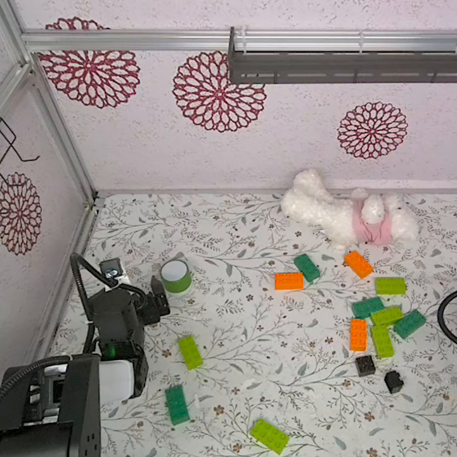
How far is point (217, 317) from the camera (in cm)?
100.4
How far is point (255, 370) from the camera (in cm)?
93.4
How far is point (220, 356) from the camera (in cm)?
95.0
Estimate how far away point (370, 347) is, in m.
0.961
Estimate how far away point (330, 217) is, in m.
1.055
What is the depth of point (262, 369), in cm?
93.3
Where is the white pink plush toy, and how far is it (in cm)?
(358, 218), 104.7 cm
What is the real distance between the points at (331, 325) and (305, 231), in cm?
25.8
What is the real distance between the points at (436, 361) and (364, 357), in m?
0.148
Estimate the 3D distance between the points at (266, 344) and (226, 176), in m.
0.491
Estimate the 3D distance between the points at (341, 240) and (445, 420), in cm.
43.0
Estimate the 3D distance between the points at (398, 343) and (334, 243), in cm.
27.4
